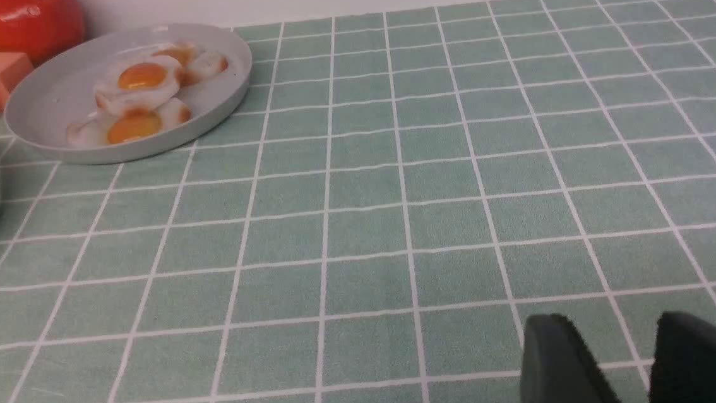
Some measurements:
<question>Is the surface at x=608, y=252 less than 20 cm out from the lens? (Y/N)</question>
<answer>N</answer>
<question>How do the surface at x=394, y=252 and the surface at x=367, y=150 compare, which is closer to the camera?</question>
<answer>surface at x=394, y=252</answer>
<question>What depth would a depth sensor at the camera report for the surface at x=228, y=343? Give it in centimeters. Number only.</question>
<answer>28.5</answer>
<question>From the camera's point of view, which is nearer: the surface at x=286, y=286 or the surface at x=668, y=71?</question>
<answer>surface at x=286, y=286</answer>
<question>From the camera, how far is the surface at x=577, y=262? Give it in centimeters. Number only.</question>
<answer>29.7</answer>
